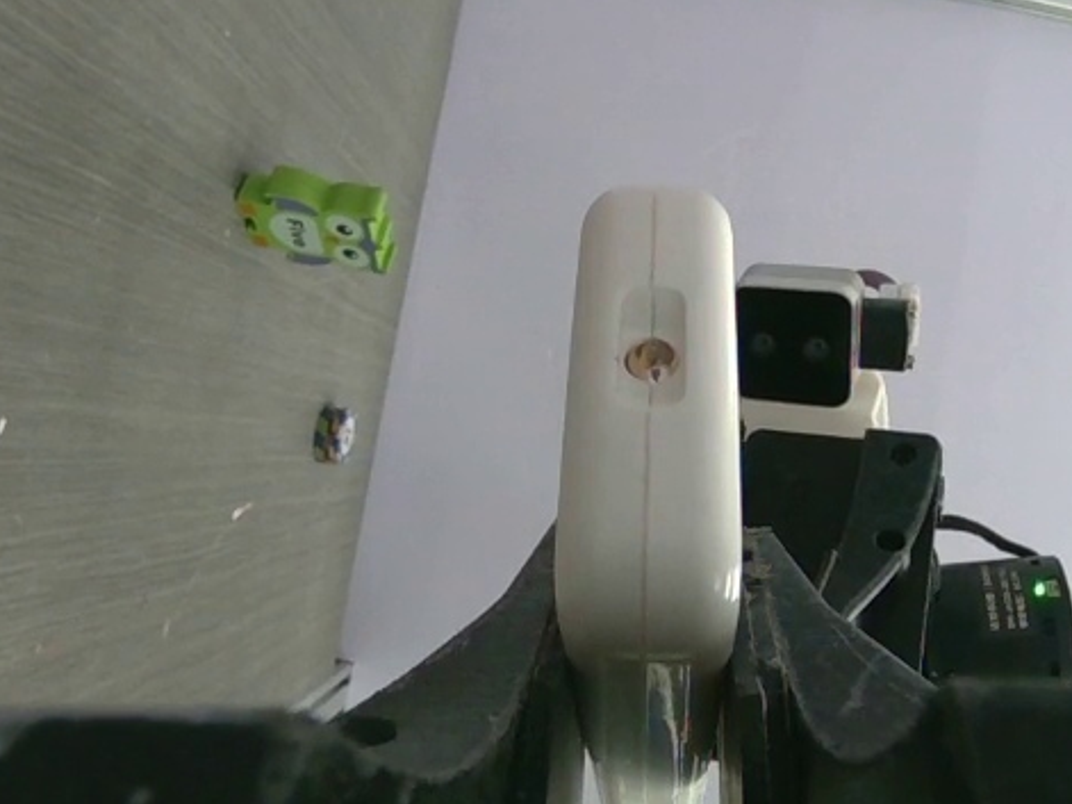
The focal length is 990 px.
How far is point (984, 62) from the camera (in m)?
0.935
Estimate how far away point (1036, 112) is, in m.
0.938
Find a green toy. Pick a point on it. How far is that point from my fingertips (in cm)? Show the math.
Where the fingertips would meet: pixel (664, 536), depth ≈ 14.9 cm
Green toy: pixel (312, 217), depth ≈ 47.7 cm
Forward = object depth - fingertip depth = 47.7 - 14.9 = 32.8 cm
Right of the fingertips ≈ -17.8 cm
Down from the fingertips ≈ -11.4 cm
Distance = √(forward² + right² + down²) = √(32.8² + (-17.8)² + (-11.4)²) = 39.0 cm
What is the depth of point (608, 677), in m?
0.096
